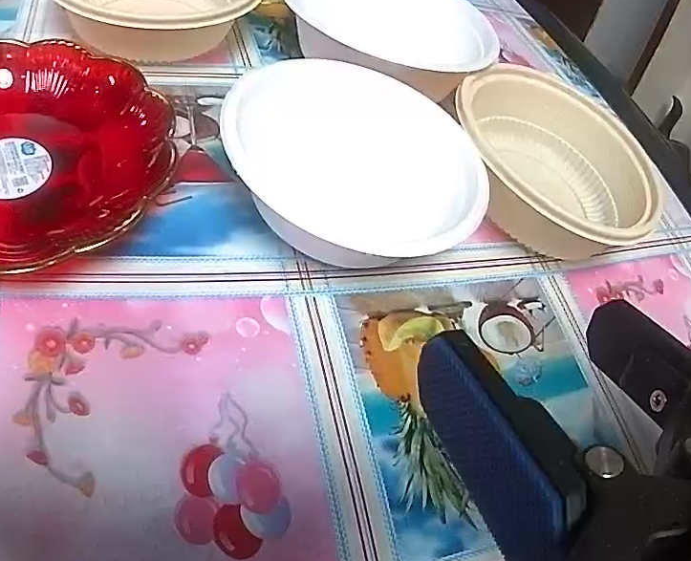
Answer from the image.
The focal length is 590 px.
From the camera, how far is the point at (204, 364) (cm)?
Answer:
23.0cm
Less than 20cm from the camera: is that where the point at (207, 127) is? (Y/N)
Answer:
N
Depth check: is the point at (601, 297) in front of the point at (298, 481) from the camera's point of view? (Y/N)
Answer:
N
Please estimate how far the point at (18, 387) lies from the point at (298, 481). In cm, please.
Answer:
11.1cm
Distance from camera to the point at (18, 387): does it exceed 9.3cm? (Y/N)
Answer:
Y
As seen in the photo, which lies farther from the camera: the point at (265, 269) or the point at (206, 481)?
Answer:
the point at (265, 269)
